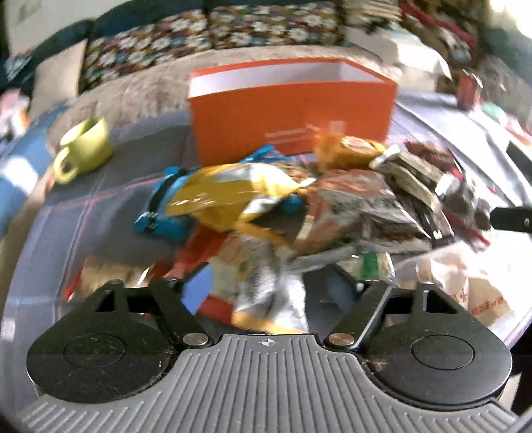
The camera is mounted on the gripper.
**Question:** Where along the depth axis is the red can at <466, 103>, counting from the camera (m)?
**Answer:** Close to 0.502 metres.

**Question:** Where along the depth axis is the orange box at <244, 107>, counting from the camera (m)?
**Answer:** Close to 0.269 metres.

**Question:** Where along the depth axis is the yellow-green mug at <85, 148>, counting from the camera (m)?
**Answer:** Close to 0.316 metres.

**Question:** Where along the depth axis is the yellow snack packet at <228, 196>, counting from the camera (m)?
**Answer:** Close to 0.178 metres.

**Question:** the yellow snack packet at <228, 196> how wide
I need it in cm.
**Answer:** Somewhere near 4.9 centimetres.

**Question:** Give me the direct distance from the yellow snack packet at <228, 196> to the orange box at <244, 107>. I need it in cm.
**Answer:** About 14.1 centimetres apart.

